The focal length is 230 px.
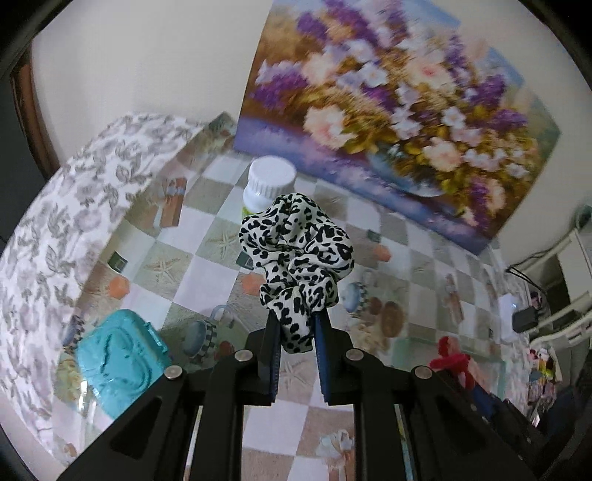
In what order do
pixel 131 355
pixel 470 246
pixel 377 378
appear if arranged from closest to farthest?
pixel 377 378 < pixel 131 355 < pixel 470 246

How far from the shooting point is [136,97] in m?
0.374

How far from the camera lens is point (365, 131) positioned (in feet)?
1.028

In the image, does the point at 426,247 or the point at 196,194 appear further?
the point at 426,247

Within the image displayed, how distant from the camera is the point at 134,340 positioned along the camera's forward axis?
0.426 feet

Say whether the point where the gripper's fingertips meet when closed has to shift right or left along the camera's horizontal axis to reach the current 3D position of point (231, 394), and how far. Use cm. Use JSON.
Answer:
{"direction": "left", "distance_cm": 1.8}

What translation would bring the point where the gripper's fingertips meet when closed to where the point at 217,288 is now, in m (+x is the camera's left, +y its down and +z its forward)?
(0.092, 0.006, 0.124)

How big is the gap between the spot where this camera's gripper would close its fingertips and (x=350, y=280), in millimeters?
187

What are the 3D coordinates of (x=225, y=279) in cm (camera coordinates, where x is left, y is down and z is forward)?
(8.3, 3.1, 26.3)

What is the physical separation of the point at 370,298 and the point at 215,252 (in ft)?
0.703

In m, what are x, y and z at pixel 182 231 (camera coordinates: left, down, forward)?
(0.152, -0.031, 0.278)

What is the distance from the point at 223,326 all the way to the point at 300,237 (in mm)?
163

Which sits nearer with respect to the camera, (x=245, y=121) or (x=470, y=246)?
(x=245, y=121)

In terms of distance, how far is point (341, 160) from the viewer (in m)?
0.357

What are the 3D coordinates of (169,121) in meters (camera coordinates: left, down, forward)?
(0.286, -0.302, 0.394)

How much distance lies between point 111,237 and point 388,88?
0.441 m

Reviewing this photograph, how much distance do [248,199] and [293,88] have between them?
0.207 m

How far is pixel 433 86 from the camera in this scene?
0.746 ft

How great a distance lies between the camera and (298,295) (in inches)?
4.12

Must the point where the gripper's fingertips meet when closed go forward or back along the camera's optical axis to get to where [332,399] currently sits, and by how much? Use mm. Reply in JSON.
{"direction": "back", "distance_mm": 68}

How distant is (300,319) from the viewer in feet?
0.332

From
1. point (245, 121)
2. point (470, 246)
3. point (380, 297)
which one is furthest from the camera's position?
point (470, 246)

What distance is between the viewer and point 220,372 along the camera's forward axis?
64mm

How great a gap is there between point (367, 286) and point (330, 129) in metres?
0.250

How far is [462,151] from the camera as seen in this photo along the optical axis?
0.928 feet

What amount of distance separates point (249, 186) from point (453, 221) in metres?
0.401

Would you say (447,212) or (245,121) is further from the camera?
(447,212)
